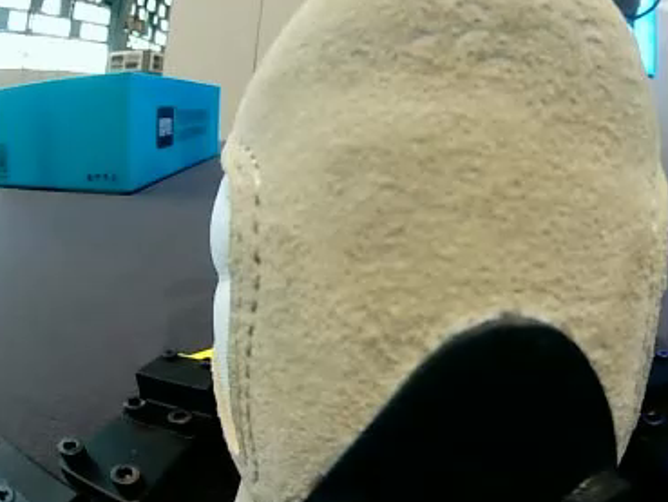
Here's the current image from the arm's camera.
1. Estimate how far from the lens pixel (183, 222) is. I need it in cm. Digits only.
33.0
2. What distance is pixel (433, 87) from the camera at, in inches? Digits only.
1.6
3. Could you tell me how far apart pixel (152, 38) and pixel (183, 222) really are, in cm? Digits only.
626.1
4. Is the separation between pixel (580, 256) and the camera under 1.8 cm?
No.
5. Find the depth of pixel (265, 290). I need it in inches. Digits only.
1.9
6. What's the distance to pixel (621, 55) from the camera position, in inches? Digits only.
1.5
